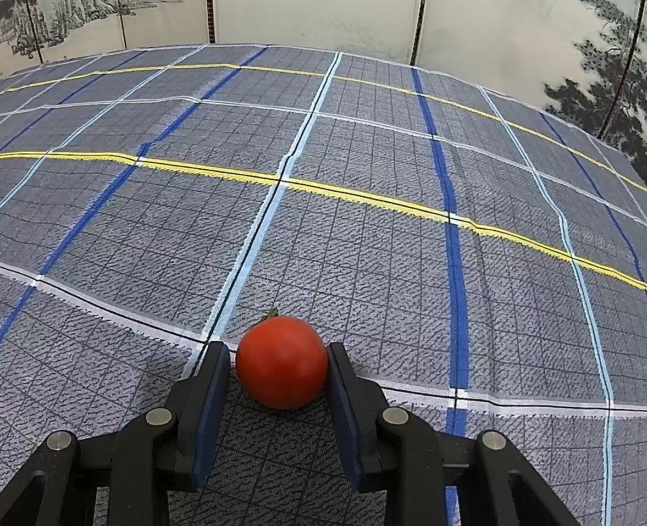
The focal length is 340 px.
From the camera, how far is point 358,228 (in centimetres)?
17.8

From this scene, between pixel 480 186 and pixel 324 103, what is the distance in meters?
0.15

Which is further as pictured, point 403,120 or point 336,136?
point 403,120

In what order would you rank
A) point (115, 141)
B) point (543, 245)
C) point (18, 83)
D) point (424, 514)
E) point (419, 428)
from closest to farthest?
point (424, 514), point (419, 428), point (543, 245), point (115, 141), point (18, 83)

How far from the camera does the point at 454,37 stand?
1.938 ft

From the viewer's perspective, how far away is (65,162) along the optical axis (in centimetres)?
19.7

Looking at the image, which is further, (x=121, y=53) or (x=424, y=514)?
(x=121, y=53)

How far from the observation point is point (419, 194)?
20.5 cm

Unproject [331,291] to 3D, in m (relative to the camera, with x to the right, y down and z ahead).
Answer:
(0.004, 0.012, 0.151)

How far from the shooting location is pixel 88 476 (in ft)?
0.17

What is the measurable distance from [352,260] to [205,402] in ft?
0.34

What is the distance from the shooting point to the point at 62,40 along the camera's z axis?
2.639ft

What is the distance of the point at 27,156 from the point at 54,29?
49.45 inches

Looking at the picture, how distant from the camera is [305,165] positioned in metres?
0.21

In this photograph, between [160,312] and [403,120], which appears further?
[403,120]

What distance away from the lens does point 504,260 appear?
0.18m

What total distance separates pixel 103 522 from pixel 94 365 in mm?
66

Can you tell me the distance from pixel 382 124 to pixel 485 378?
216 millimetres

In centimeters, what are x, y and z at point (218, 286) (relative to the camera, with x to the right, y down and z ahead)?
(-4.7, 1.1, 14.5)

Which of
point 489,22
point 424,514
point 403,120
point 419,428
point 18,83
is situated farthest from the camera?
point 489,22

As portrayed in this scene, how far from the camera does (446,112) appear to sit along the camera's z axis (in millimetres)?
309

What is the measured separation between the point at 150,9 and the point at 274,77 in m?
0.81

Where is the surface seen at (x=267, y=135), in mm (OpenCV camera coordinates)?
(-39, -94, 233)
